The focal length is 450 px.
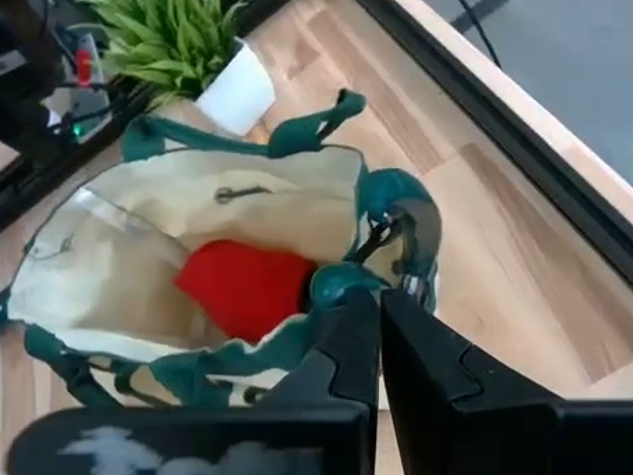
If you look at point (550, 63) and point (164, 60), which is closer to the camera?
point (164, 60)

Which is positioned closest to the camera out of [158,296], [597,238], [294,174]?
[294,174]

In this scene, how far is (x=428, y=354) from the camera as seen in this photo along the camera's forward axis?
7.0 centimetres

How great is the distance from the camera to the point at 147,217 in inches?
10.61

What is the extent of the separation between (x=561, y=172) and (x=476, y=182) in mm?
54

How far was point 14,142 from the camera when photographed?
0.492 metres

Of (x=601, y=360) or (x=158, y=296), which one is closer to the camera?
(x=601, y=360)

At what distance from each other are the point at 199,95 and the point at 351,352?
0.334 m

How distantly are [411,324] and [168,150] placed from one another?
0.199 metres

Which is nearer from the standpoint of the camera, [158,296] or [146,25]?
[158,296]

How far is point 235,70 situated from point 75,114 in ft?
0.854

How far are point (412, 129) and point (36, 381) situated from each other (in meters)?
0.405

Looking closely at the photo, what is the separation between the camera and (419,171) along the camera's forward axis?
0.328 meters

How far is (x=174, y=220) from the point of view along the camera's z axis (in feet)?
0.876

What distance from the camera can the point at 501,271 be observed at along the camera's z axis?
10.79 inches

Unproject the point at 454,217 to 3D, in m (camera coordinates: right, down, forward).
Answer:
(0.094, -0.014, 0.302)

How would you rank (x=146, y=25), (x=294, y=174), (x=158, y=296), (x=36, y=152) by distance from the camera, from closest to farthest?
(x=294, y=174)
(x=158, y=296)
(x=146, y=25)
(x=36, y=152)

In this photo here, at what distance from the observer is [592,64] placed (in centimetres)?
116.6

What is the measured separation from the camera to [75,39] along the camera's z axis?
520 millimetres

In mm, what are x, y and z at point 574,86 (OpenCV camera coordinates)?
(694, -406, 1166)

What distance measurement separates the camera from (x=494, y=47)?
4.351 feet

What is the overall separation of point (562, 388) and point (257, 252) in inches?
7.29

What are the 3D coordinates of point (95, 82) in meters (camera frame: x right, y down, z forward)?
(-0.254, -0.178, 0.531)
